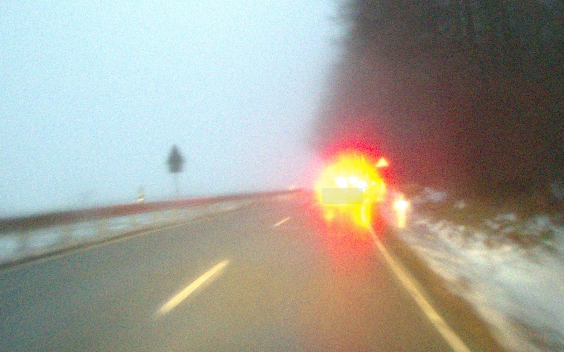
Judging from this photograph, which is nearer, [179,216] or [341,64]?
[179,216]

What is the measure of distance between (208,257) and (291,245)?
237 cm

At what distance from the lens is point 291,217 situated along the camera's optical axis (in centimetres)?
2197

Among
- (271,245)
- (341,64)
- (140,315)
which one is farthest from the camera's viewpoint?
(341,64)

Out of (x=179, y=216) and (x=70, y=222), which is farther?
(x=179, y=216)

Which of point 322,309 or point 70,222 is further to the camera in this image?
point 70,222

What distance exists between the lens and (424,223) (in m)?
20.0

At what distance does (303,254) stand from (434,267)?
3.05 meters

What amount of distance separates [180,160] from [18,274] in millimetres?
13612

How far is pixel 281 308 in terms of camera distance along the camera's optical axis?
670cm

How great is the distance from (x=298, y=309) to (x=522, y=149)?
31.0 feet

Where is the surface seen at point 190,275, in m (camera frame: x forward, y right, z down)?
(8.81, -1.42, 1.47)

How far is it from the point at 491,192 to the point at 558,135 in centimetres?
657

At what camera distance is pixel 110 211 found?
50.3 feet

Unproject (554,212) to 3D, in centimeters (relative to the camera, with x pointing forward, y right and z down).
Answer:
(1354, 664, 85)

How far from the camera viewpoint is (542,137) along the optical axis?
12.2m

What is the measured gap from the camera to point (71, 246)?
12427 millimetres

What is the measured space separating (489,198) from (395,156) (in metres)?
23.3

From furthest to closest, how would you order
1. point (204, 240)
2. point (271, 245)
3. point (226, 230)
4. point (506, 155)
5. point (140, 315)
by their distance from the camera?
point (226, 230)
point (506, 155)
point (204, 240)
point (271, 245)
point (140, 315)

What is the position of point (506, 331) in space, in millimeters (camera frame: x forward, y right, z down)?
(5653, 2278, 1514)

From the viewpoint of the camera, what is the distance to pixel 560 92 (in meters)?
11.9

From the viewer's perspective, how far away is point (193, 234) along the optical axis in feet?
50.7

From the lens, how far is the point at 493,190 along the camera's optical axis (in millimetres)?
19094
